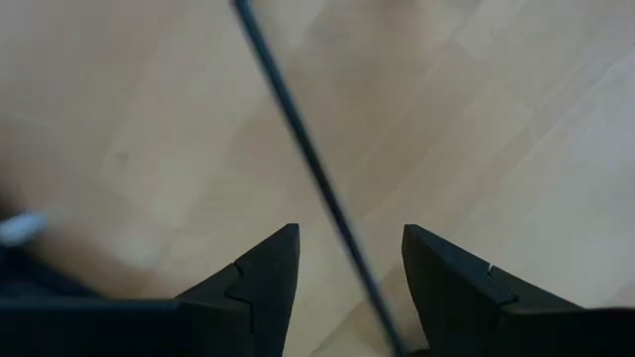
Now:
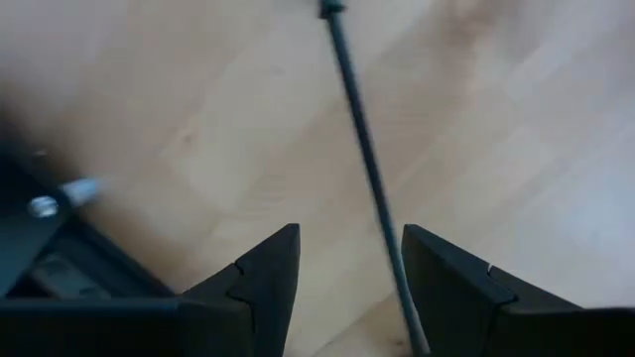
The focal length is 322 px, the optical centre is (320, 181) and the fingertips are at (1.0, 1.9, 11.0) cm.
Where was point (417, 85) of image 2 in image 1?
[357, 57]
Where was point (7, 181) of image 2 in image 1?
out of view
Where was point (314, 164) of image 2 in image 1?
[258, 166]
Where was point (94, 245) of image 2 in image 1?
[47, 283]
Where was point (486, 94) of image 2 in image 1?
[441, 51]
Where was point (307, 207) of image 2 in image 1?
[260, 214]
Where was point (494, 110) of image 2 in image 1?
[453, 68]
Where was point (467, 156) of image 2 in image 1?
[431, 130]
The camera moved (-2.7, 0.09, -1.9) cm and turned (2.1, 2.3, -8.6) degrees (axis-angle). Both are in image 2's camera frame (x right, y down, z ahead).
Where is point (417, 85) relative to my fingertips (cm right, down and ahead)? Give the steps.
Same point in image 1: (357, 57)
Lens distortion: small
Corrected for the turn = (357, 57) rotated by (-2.1, -2.3, 8.6) degrees = (361, 77)
Shift in x = 361 - 417 = -56 px
Pixels from centre = 361 - 320 = 41 px
Depth = (focal length · move right - pixels from centre · move ahead) / shift = (322 · (-2.7) - 41 · (-1.9)) / (-56) = (-869.4 - (-77.9)) / (-56) = -791.5 / (-56) = 14.1 cm
Right of the camera = (x - centre x) · depth / focal length = (417 - 320) · 14.1 / 322 = 4.2 cm
Down from the camera = (y - centre y) · depth / focal length = (85 - 181) · 14.1 / 322 = -4.2 cm
Offset = (right, down, depth) - fingertips = (4.2, -4.2, 14.1) - (1.0, 1.9, 11.0) = (3.2, -6.1, 3.1) cm
If I closed now, would that point be between the fingertips? no
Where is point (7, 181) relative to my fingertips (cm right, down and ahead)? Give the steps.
Same point in image 1: out of view, so can't triangulate
Depth ≈ 14.7 cm
Right of the camera ≈ -14.5 cm
Down from the camera ≈ 0.0 cm
Offset = (right, down, depth) - fingertips = (-14.5, 0.0, 14.7) - (1.0, 1.9, 11.0) = (-15.5, -1.9, 3.7) cm
If I closed now, would that point be between the fingertips? no
